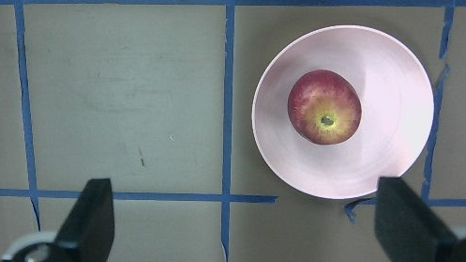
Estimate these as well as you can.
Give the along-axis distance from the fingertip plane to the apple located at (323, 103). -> 272mm
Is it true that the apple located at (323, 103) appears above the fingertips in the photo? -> yes
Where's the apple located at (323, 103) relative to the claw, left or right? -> right
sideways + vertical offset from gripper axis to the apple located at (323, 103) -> right: 92mm; down: 40mm
